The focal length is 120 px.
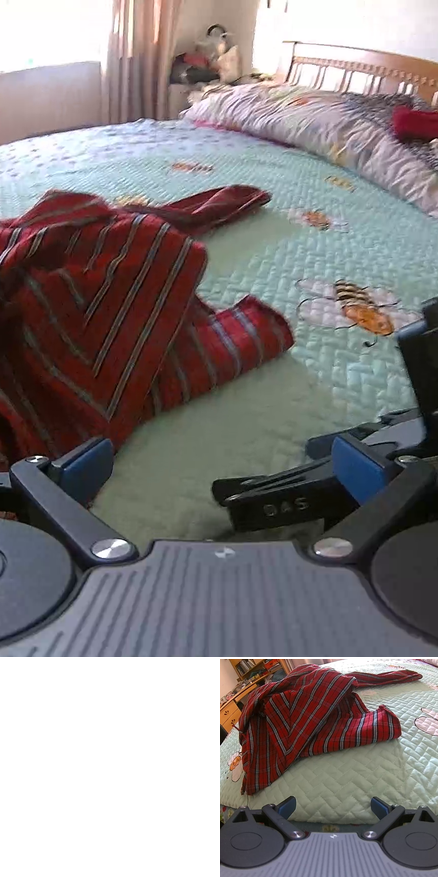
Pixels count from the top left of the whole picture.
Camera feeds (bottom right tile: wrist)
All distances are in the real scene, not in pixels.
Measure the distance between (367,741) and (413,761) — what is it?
0.085 m

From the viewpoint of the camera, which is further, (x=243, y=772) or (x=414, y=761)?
(x=243, y=772)

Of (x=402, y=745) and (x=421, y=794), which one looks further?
(x=402, y=745)

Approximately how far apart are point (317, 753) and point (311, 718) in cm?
6.6

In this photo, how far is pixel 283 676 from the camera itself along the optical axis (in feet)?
5.908

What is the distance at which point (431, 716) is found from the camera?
203 mm

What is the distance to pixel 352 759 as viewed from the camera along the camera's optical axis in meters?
0.208

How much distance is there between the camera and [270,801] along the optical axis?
210 mm

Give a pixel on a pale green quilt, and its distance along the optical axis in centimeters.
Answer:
(350,776), 19.2 centimeters

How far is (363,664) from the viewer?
69.7 cm

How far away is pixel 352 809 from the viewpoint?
0.535 feet

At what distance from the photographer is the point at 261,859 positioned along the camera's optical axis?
0.107ft

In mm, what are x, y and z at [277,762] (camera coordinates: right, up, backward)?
(-102, 10, -235)

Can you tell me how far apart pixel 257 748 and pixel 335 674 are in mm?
220

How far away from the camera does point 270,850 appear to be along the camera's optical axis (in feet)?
0.125

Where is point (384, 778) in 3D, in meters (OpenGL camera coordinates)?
(0.081, -0.016, -0.171)

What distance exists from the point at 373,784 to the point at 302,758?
0.144 meters

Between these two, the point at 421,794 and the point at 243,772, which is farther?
the point at 243,772

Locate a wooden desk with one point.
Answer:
(226, 712)
